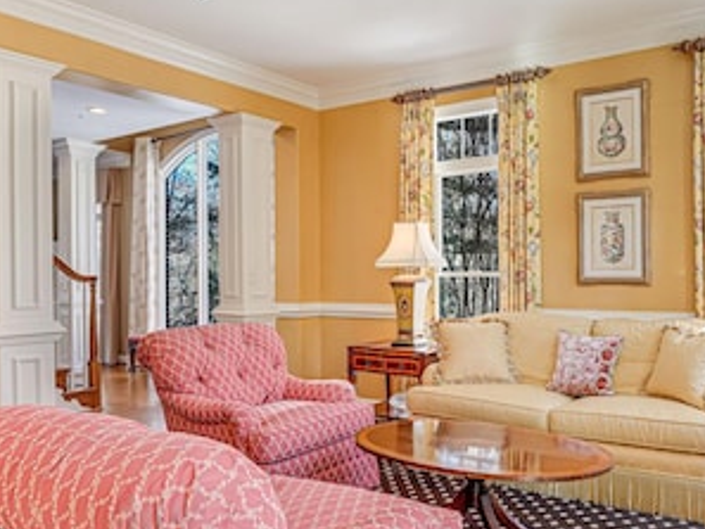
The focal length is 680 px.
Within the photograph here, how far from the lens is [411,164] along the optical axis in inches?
222

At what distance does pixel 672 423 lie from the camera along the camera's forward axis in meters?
3.10

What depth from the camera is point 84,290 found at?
8189 millimetres

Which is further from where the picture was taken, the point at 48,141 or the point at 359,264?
the point at 359,264

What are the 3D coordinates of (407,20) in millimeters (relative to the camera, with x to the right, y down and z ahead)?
(395, -1647, 4636)

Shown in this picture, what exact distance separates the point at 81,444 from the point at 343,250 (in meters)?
4.98

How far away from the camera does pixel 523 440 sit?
2909mm

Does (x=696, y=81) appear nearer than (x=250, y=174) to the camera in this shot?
Yes

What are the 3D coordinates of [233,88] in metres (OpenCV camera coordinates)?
(-0.92, -1.43, 5.80)

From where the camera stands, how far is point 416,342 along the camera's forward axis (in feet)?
16.8

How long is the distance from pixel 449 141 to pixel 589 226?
60.7 inches

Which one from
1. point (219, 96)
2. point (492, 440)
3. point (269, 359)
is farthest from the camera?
point (219, 96)

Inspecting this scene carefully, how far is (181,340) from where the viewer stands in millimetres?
3776

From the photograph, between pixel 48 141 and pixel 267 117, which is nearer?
pixel 48 141

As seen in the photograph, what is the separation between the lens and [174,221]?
8.79m

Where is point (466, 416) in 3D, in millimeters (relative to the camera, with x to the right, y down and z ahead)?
(673, 882, 3857)

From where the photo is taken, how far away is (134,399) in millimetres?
6964

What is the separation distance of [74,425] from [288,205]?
495cm

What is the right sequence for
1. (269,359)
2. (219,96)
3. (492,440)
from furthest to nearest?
(219,96) > (269,359) > (492,440)

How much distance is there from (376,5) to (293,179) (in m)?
2.24

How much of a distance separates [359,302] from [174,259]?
346 centimetres

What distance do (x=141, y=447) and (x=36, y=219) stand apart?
3.53 metres

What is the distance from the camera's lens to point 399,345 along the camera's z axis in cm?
509
